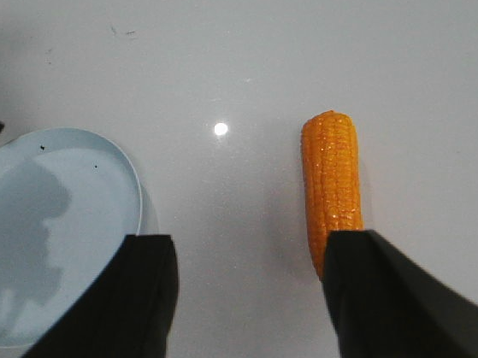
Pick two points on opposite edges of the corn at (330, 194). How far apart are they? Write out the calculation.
Physical size ≈ 3.9 cm
Endpoints: (305, 196), (359, 192)
Size in pixels = √((359 - 305)² + (196 - 192)²) = 54 px
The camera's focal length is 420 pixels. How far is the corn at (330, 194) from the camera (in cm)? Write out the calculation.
Distance = focal length · physical size / size in pixels = 420 · 3.9 / 54 = 30.3 cm
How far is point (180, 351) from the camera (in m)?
0.311
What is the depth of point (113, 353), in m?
0.073
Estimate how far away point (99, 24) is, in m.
0.485
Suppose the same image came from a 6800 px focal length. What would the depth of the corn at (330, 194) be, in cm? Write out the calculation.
Distance = focal length · physical size / size in pixels = 6800 · 3.9 / 54 = 491.1 cm
